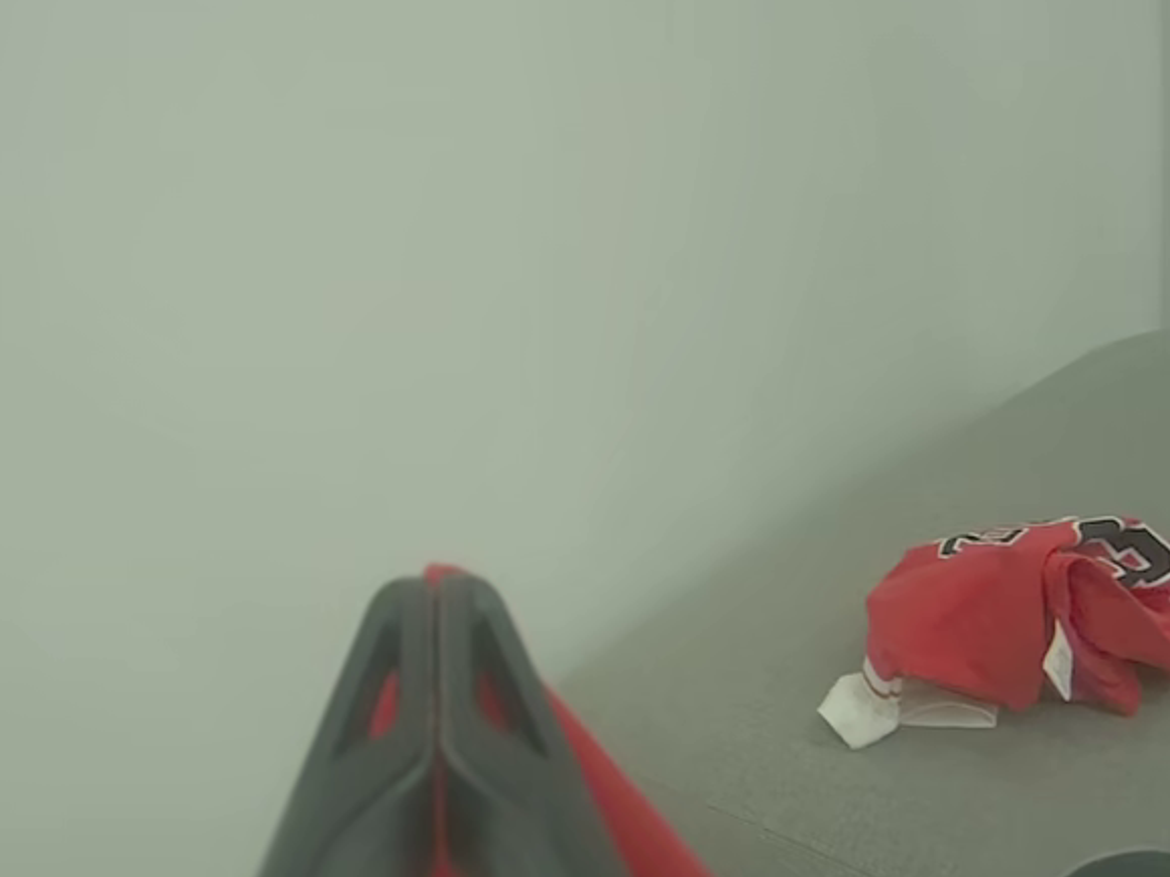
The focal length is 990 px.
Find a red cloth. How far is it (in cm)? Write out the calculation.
Pixel: (1021, 607)
Endpoints: (1054, 687), (1060, 520)
Apparent size = sqrt((1060 - 1054)**2 + (687 - 520)**2) = 167 px
True size ~ 8.8 cm
Distance from the camera = focal length * true size / apparent size = 990 * 8.8 / 167 = 52.2 cm
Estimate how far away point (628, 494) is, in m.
0.971
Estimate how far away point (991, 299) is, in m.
1.378
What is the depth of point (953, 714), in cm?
55.6
